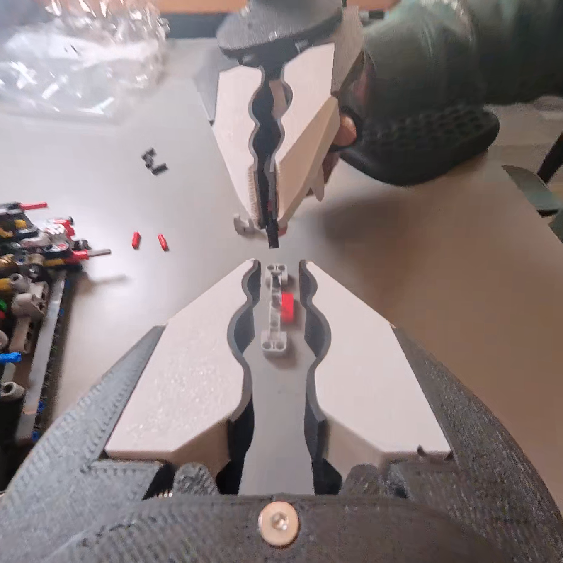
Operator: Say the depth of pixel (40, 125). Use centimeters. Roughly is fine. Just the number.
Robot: 39
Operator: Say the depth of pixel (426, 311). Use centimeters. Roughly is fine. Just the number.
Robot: 23
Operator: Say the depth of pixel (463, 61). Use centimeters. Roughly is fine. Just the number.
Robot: 27
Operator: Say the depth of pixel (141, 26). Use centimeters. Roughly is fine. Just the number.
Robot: 49
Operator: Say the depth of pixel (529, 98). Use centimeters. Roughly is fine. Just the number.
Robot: 31
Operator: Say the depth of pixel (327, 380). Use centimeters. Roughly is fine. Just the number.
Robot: 8
